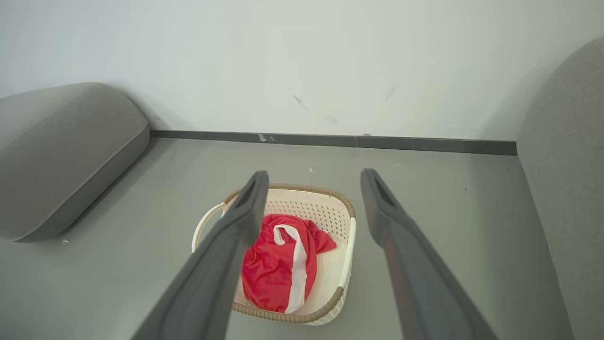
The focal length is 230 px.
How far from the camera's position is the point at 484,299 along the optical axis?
1.292ft

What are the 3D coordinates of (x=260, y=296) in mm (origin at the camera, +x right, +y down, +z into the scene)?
(-81, 251, 445)

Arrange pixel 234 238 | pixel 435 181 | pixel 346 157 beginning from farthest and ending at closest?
pixel 346 157 → pixel 435 181 → pixel 234 238

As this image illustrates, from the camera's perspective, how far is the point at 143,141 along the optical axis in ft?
3.221

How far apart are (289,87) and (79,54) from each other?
2.866ft

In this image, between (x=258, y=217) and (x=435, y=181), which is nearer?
(x=258, y=217)

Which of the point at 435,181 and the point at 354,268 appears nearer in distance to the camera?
the point at 354,268

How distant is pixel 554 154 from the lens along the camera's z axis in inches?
12.98

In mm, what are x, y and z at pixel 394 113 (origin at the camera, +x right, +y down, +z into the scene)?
(240, -140, 600)

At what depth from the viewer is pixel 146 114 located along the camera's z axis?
101.3 cm

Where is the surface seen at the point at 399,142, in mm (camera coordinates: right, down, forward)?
(278, -72, 659)

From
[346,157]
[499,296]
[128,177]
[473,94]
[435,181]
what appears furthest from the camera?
[128,177]

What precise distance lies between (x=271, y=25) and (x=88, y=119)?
724mm

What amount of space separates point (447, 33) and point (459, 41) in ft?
0.092

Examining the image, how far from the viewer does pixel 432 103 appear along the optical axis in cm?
54.3

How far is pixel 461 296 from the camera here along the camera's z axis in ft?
0.182

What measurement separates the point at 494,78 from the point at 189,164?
3.104ft

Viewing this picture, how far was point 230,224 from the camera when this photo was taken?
7.7 centimetres

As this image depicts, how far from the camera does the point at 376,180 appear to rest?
0.329ft

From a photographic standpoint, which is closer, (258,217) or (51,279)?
(258,217)

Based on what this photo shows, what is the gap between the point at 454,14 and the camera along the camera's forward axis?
15.82 inches

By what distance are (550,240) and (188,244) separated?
2.461ft

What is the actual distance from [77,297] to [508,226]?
1.066 m
